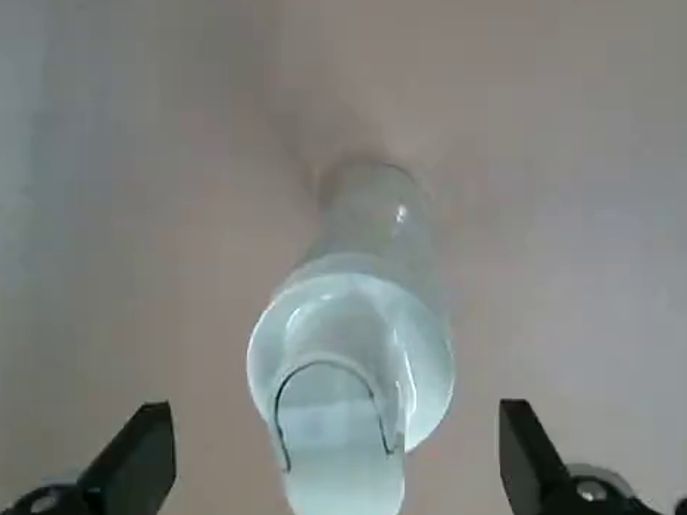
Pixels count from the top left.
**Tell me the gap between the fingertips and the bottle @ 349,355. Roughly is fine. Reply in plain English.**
Measured at the fingertips, my distance to the bottle @ 349,355 is 3cm.

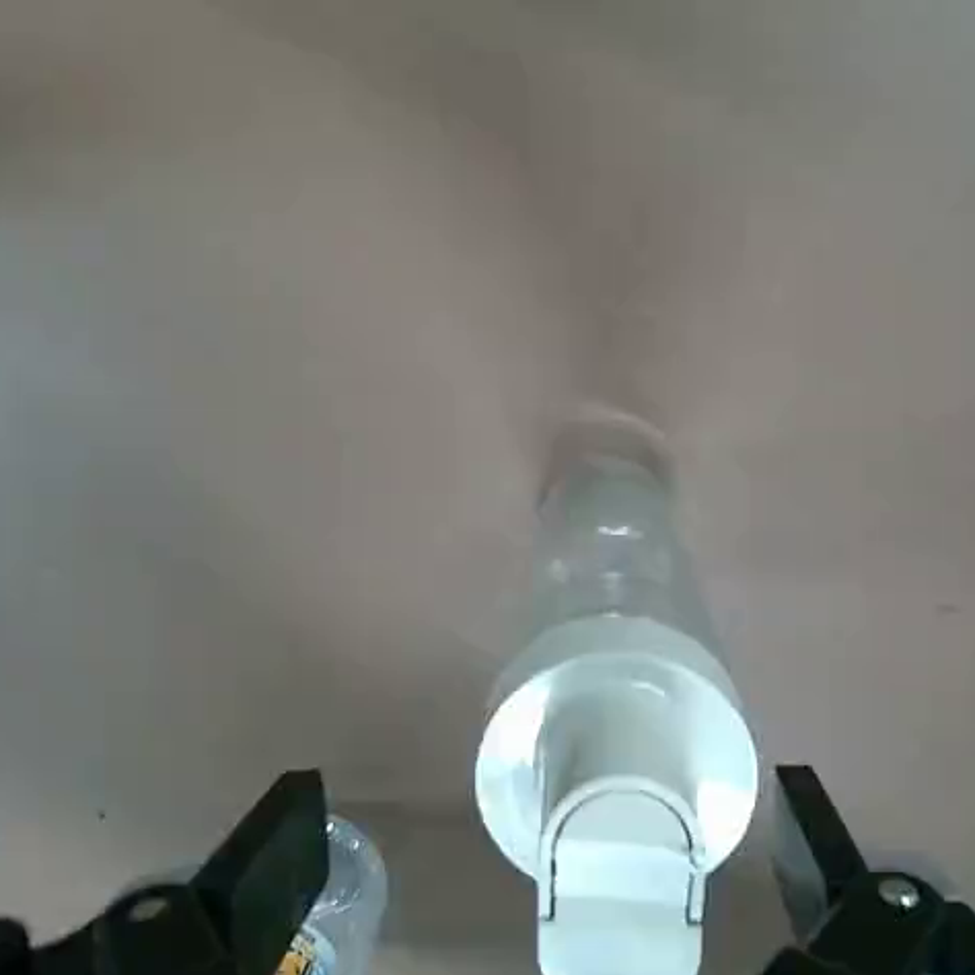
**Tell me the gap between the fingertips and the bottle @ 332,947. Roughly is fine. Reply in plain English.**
Measured at the fingertips, my distance to the bottle @ 332,947 is 31cm.

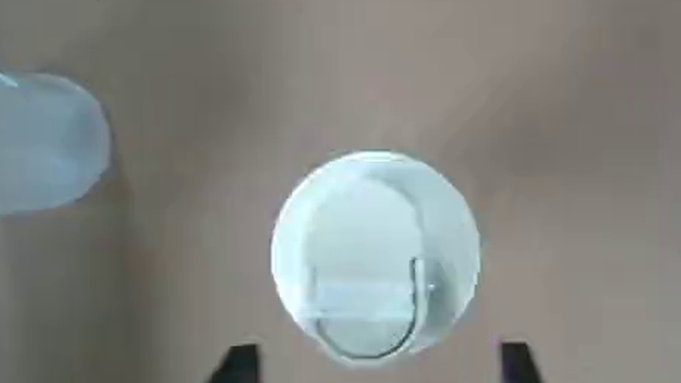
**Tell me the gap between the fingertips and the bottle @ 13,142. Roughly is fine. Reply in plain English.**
Measured at the fingertips, my distance to the bottle @ 13,142 is 26cm.

